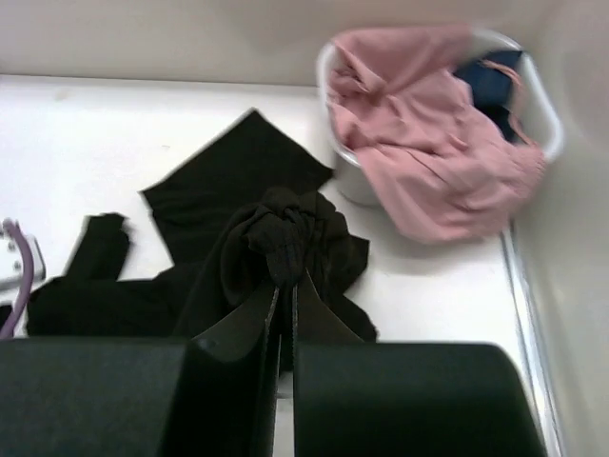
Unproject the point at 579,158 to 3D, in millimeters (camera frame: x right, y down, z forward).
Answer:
(382, -105, 512)

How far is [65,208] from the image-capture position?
24.94 inches

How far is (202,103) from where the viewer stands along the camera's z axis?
73.9cm

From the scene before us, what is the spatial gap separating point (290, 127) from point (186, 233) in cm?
28.4

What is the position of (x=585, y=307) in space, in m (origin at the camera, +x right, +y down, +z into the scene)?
(0.374, 0.098, 0.490)

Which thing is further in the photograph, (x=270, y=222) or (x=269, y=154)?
(x=269, y=154)

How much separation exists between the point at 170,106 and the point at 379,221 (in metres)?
0.467

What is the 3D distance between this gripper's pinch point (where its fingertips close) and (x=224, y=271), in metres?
0.032

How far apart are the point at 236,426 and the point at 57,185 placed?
0.738 metres

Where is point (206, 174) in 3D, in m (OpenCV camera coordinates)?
(-0.177, -0.106, 0.666)

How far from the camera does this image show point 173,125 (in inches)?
28.10

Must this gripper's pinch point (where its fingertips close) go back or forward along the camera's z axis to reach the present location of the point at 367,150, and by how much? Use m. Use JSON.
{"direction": "forward", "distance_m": 0.355}

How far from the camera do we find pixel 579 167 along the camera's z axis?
1.672 feet

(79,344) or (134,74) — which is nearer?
(79,344)

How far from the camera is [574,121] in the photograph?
52.7cm

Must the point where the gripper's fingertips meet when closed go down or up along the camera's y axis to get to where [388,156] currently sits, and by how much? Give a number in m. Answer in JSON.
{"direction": "up", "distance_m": 0.120}

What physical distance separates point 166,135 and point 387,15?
0.448 m

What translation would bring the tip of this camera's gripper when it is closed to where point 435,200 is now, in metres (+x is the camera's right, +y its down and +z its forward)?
(0.186, -0.063, 0.361)

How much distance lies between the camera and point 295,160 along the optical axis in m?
0.682

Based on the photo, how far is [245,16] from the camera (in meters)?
0.630

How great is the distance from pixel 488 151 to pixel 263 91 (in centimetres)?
45.6

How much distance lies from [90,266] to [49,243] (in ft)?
0.336

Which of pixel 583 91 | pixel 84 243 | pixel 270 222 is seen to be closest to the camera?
pixel 270 222

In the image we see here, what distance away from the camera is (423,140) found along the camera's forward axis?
0.525m

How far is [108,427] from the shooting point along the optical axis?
29mm

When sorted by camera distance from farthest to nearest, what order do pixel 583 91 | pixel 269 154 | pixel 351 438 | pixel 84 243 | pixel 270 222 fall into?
pixel 269 154, pixel 84 243, pixel 583 91, pixel 270 222, pixel 351 438
